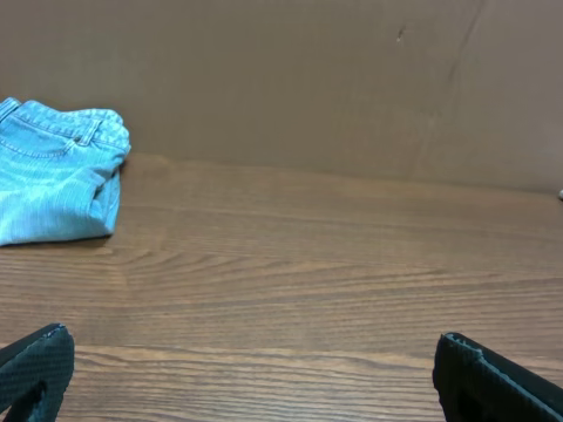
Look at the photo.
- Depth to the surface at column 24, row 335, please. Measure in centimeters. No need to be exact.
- About 27 cm
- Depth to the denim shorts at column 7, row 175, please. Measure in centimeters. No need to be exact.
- About 41 cm
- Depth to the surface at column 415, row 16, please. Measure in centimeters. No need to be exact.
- About 53 cm
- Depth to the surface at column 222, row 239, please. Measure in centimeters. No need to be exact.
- About 42 cm
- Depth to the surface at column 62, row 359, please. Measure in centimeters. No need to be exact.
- About 9 cm
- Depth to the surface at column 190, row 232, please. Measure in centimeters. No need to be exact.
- About 42 cm
